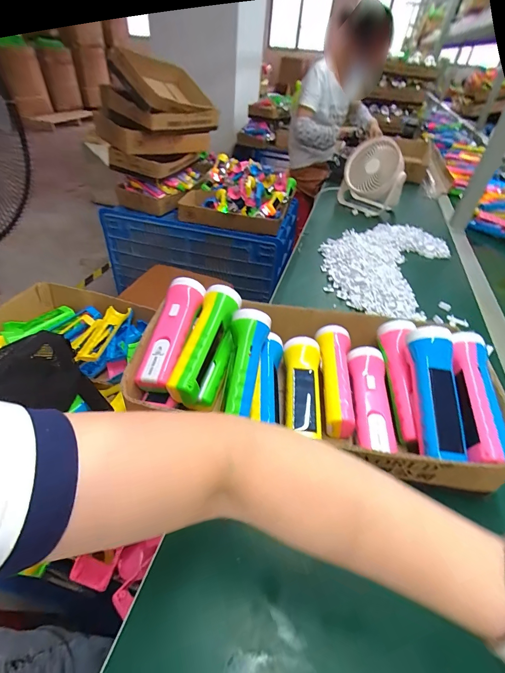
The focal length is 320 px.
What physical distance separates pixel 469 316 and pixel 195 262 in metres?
1.063

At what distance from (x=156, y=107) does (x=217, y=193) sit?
0.387 metres

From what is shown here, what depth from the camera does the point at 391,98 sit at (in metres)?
1.626

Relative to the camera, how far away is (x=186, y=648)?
0.262m

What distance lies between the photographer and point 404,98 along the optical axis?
165.2 cm

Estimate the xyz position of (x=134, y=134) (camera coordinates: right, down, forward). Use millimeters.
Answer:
(-403, -689, 1107)

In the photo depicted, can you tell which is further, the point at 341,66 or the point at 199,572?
the point at 341,66

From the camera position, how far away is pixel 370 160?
0.882 m

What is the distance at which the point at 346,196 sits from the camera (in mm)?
1001

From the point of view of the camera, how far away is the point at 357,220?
3.120 feet

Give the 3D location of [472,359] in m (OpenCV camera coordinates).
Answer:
(0.260, 0.027, 0.383)

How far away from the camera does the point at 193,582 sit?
294 mm

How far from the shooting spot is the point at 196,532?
31.8 cm

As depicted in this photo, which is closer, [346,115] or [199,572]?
[199,572]

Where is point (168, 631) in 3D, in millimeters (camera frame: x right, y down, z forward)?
(-70, 245, 269)

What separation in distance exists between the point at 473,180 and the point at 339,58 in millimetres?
782

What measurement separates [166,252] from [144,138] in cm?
42.7

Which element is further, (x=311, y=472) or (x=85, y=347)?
(x=85, y=347)

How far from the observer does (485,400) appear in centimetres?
35.2

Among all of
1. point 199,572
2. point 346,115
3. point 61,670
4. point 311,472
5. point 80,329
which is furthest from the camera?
point 346,115

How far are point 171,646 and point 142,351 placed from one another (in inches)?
10.87

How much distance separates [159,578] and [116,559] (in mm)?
101

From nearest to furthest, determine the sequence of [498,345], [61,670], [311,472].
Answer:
[311,472] → [61,670] → [498,345]
